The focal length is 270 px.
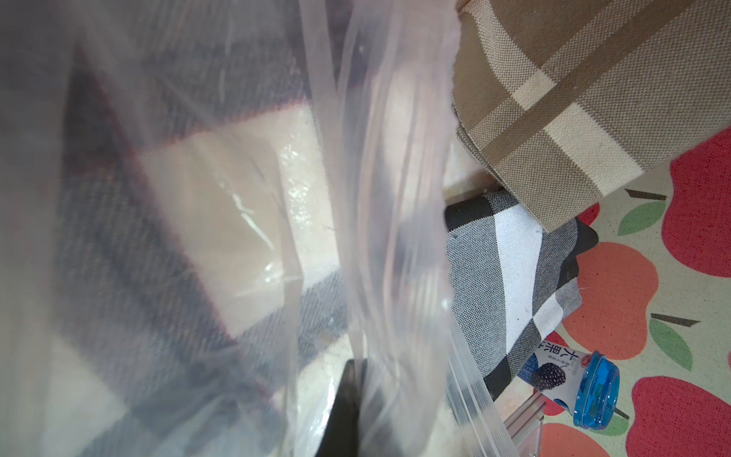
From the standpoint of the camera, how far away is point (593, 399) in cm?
36.4

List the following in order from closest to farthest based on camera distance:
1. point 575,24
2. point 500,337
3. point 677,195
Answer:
point 575,24
point 500,337
point 677,195

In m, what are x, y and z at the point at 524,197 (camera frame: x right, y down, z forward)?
(0.150, -0.028, 0.253)

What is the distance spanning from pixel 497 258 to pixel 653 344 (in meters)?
0.370

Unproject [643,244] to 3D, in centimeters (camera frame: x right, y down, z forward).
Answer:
(42.5, 2.3, 41.3)

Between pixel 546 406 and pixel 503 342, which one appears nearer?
pixel 503 342

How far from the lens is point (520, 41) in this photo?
0.220 metres

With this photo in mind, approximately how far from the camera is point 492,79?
23.4 cm

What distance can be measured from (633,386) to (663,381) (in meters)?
0.044

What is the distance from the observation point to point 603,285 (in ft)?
1.518

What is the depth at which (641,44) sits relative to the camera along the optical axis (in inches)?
7.05

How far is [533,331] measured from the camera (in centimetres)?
36.0

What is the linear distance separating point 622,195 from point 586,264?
123 millimetres

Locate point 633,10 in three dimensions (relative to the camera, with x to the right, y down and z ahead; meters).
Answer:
(0.181, -0.139, 0.179)

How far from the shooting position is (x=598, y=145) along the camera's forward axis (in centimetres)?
21.1

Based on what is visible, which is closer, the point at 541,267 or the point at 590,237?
the point at 541,267

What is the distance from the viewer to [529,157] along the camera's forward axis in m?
0.240

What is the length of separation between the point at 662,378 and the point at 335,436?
61.2 centimetres

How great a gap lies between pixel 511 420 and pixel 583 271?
0.276 metres

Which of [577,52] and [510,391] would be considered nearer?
[577,52]

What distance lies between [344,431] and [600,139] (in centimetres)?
26.2

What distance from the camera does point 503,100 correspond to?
0.237m

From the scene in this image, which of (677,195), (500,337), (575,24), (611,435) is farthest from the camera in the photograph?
(611,435)
